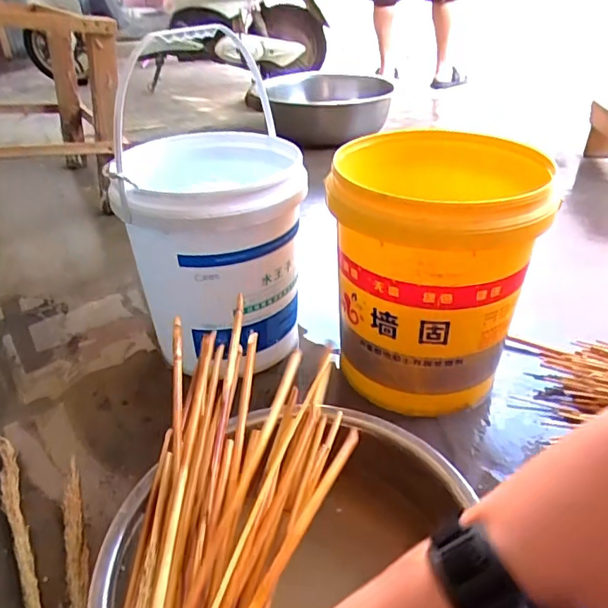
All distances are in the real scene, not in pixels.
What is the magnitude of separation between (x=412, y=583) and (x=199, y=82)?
101.61 inches

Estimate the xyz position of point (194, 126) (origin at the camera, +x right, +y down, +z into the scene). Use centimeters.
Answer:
(-43.6, -70.6, 207.8)

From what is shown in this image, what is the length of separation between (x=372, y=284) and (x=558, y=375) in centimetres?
37.9

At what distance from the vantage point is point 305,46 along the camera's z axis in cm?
229.7

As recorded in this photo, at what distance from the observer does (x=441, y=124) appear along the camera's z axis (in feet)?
7.572

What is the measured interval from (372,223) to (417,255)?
67mm

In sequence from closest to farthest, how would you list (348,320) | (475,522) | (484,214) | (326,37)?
(475,522), (484,214), (348,320), (326,37)

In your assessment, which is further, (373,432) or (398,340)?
(398,340)

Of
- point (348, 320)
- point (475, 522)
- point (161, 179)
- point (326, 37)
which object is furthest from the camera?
point (326, 37)

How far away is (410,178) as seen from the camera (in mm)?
888

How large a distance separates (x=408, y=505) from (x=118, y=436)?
42.8cm

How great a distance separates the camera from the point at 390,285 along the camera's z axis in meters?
0.683

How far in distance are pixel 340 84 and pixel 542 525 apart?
6.720 ft

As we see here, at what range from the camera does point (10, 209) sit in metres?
1.518

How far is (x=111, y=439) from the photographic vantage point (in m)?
0.767

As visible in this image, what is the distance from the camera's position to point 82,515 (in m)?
0.672

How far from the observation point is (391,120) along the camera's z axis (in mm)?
2008

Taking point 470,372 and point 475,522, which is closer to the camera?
point 475,522

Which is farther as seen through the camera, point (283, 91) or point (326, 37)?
point (326, 37)

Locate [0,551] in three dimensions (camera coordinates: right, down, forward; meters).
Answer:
(-0.370, 0.302, 0.637)

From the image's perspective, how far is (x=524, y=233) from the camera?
62.3 centimetres

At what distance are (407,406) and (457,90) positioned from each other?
2.142 metres

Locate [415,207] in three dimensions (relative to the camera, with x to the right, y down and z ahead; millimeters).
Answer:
(128, -111, 600)
